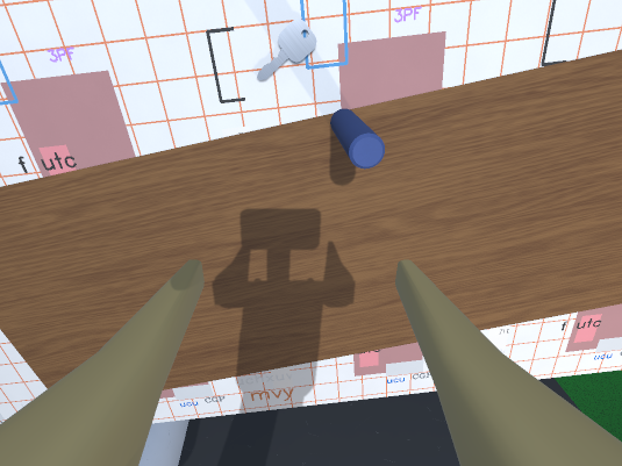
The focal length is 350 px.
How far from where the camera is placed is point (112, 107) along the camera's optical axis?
201mm

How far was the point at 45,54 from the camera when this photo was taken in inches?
7.28

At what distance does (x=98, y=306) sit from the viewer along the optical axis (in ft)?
0.88

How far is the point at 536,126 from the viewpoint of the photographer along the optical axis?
0.23m

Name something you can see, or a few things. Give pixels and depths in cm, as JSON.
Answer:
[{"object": "cylinder", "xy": [357, 138], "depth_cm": 15.4}, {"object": "key", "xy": [291, 47], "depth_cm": 19.1}]

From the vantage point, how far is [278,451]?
0.56 meters

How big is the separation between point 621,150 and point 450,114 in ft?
0.41

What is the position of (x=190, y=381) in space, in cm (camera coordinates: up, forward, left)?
(-13.1, 31.5, 10.7)

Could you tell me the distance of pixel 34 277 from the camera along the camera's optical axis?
0.826 ft

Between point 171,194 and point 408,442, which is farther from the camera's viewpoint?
point 408,442

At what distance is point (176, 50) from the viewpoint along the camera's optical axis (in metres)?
0.19

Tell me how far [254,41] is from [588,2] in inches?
7.37

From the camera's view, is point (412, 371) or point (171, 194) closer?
point (171, 194)

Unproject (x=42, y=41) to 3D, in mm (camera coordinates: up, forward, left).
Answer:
(104, 182, 145)

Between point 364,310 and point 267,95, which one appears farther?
point 364,310

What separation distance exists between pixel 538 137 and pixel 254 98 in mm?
184

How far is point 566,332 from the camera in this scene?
1.051ft

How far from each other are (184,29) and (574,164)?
0.857 ft
